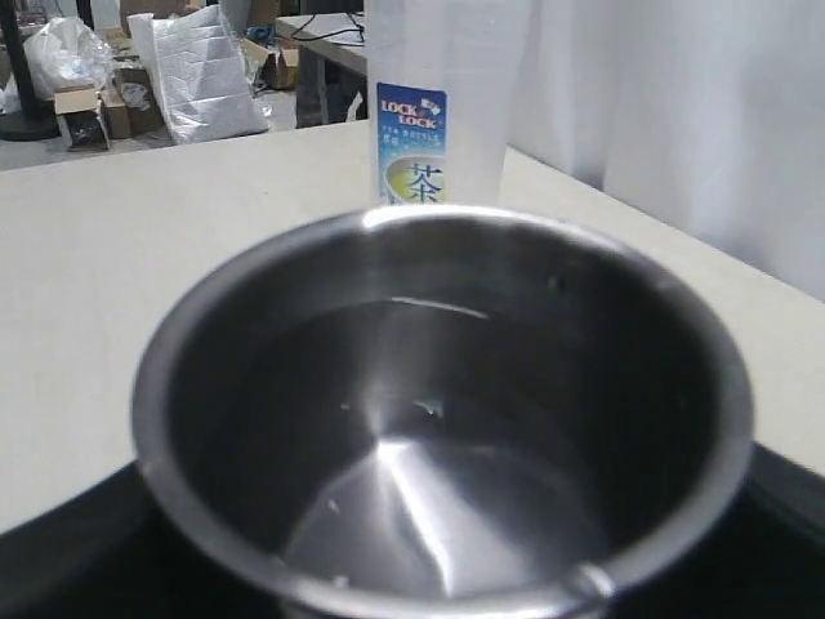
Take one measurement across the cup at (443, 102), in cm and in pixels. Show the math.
Real span ≈ 7.1 cm
Endpoints: (370, 102), (509, 102)
Apparent span = 509 - 370 = 139 px
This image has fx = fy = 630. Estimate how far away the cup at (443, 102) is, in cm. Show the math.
Distance = focal length × real span / apparent span = 630 × 7.1 / 139 = 32.2 cm
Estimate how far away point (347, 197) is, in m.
0.505
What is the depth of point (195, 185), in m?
0.512
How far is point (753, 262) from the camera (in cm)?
43.8
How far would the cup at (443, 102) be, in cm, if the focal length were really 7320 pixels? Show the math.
Distance = focal length × real span / apparent span = 7320 × 7.1 / 139 = 373.9 cm
